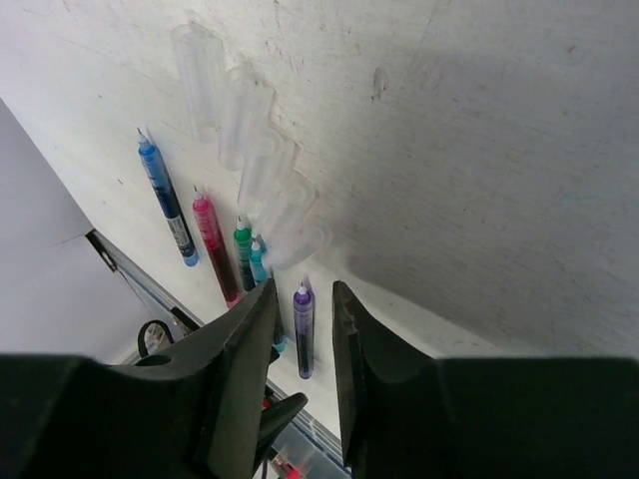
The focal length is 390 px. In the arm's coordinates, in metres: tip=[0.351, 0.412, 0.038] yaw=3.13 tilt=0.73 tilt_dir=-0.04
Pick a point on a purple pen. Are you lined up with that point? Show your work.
Purple pen: pixel (303, 298)
Where the gripper would land if it went straight down: (333, 261)
Gap right in the picture ≈ -0.015 m
Gap up in the picture ≈ -0.038 m
Picture right, in the arm's axes = (cos(yaw), sin(yaw)) = (cos(3.13), sin(3.13)) = (-1.000, 0.012)
Picture up, in the arm's axes = (-sin(yaw), cos(yaw)) = (-0.012, -1.000)
Move = gap right × picture right + gap up × picture up = -0.015 × (-1.000, 0.012) + (-0.038) × (-0.012, -1.000) = (0.015, 0.038) m
Target = tip + move = (0.351, 0.412) + (0.015, 0.038) = (0.366, 0.450) m
Length of the move = √(0.015² + 0.038²) = 0.041 m
Lined up (within 0.02 m)? 0.041 ≥ 0.02, so no
